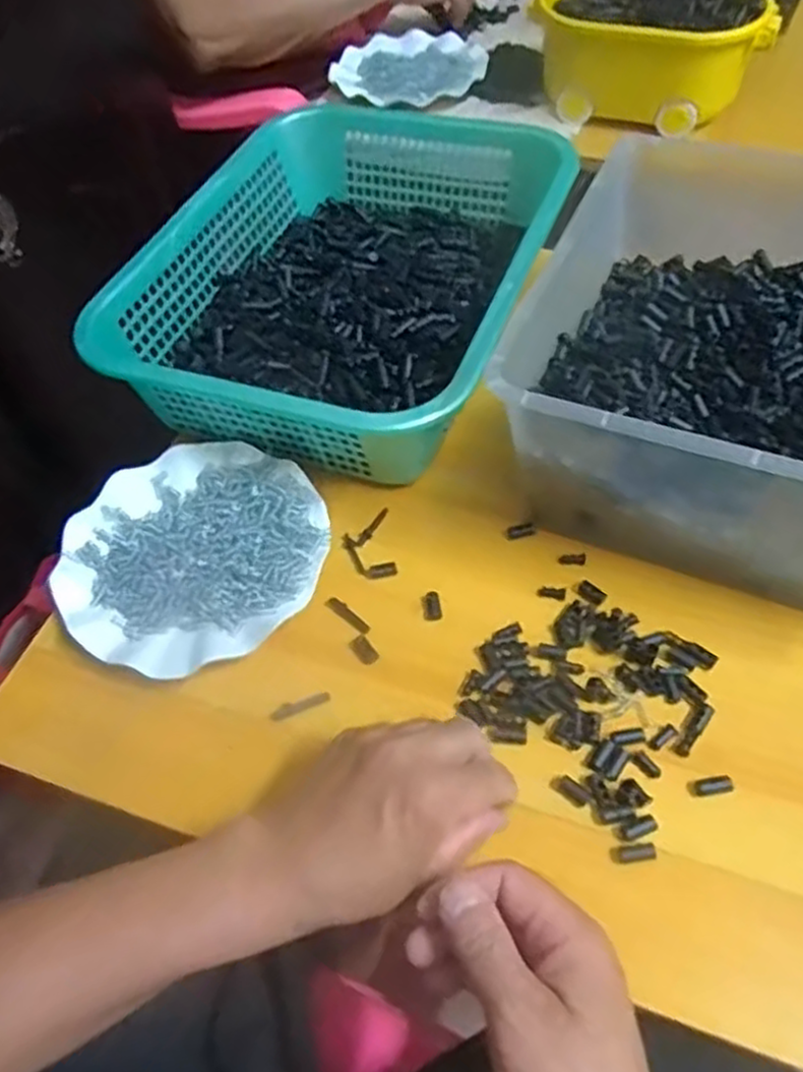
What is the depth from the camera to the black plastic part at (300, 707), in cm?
47.1
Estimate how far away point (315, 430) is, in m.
0.588
